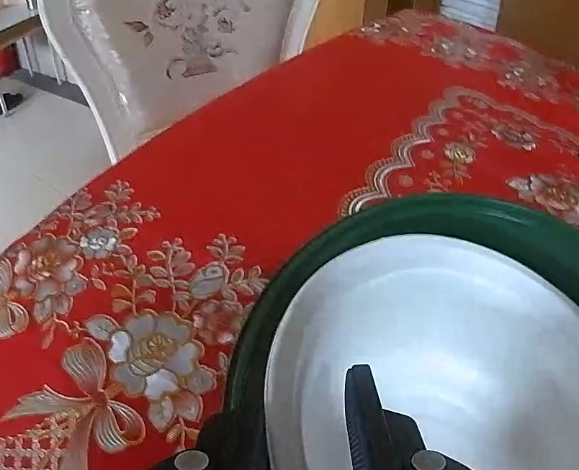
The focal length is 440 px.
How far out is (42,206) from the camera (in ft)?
4.650

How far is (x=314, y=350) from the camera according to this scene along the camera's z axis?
125mm

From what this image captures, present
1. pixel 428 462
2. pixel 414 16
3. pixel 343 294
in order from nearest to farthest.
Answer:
pixel 428 462 → pixel 343 294 → pixel 414 16

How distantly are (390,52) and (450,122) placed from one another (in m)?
0.172

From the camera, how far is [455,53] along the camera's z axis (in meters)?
0.521

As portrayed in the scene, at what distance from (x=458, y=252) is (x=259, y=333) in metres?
0.079

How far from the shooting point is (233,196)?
11.81 inches

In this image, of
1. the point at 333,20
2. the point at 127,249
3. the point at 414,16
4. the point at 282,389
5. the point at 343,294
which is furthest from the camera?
the point at 333,20

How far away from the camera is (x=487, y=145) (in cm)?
35.9

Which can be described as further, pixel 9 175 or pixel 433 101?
pixel 9 175

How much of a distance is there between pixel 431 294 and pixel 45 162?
1831mm

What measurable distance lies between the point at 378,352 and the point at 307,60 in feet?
1.331

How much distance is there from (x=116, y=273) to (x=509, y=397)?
0.216 metres

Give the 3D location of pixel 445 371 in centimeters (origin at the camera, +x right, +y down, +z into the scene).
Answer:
(5.6, 4.8, 14.6)

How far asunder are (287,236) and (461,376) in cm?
14.9

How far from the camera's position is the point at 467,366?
0.147 m

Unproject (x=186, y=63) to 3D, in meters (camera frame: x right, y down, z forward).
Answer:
(-0.176, -0.293, 0.703)

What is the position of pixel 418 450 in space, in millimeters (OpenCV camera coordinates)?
(26, 43, 79)

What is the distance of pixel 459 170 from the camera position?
329mm

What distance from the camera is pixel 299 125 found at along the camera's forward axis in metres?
0.366

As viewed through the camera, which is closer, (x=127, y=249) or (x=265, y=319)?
(x=265, y=319)

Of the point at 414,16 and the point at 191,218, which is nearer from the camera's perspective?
the point at 191,218

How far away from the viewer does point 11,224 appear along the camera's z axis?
1356 mm
